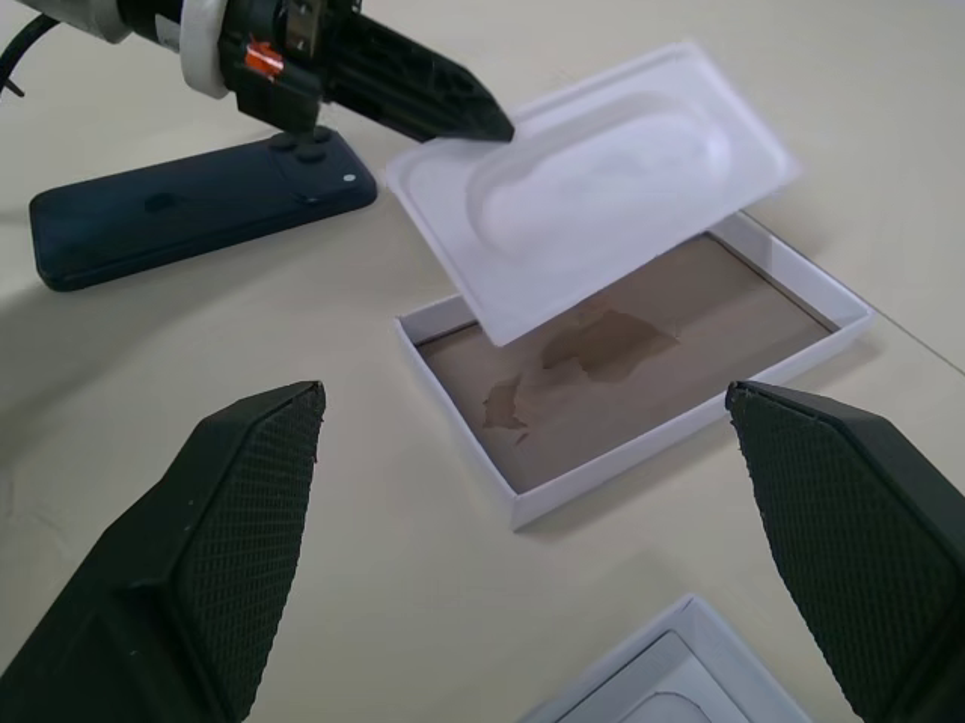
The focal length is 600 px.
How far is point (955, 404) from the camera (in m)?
0.210
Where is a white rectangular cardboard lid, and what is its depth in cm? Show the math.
Location: (624, 164)
Edge pixels: (548, 97), (643, 263)
Span in pixels = √((643 - 548)² + (263 - 97)²) = 191 px
Physical span ≈ 7.8 cm
Distance from the camera = focal length × physical span / span in pixels = 600 × 7.8 / 191 = 24.5 cm
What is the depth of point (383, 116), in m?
0.226
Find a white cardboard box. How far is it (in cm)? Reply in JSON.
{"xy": [739, 232], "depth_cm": 26.9}
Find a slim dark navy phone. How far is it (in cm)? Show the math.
Location: (101, 229)
Edge pixels: (34, 247), (362, 165)
Span in pixels = √((362 - 34)² + (247 - 165)²) = 338 px
Physical span ≈ 16.0 cm
Distance from the camera = focal length × physical span / span in pixels = 600 × 16.0 / 338 = 28.4 cm
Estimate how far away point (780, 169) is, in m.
0.245
